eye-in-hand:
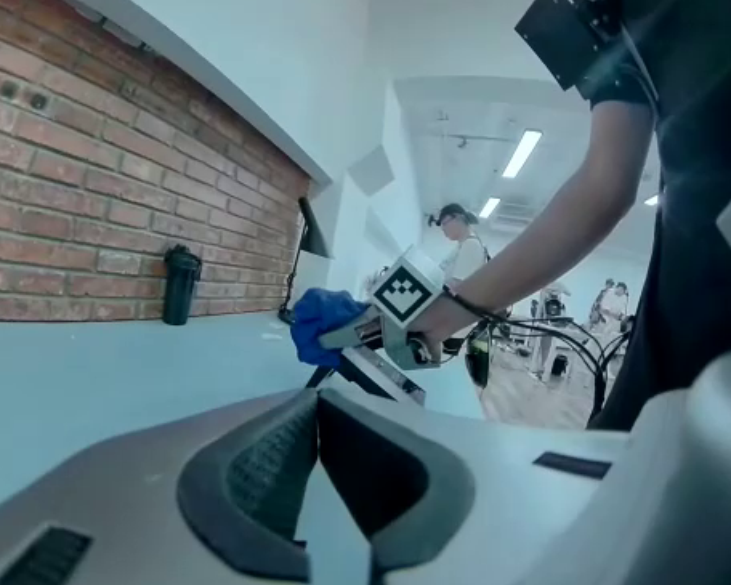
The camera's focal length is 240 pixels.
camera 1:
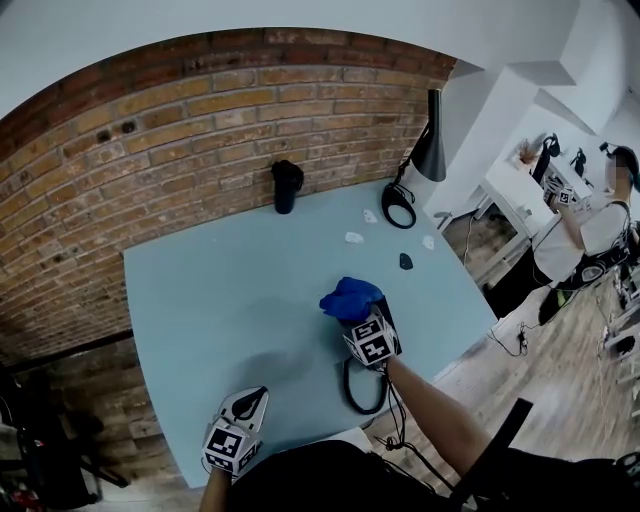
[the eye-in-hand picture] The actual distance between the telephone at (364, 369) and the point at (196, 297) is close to 22.4 in.
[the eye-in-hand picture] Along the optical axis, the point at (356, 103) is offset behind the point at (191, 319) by 19.3 in.
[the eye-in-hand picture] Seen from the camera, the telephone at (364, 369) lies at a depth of 16.4 in.
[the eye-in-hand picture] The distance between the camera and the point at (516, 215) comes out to 200.2 in.
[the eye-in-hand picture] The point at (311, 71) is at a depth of 28.6 in.
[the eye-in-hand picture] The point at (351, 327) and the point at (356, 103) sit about 51.7 in from each other.
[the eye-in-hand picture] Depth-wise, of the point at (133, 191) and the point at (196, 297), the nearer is the point at (133, 191).
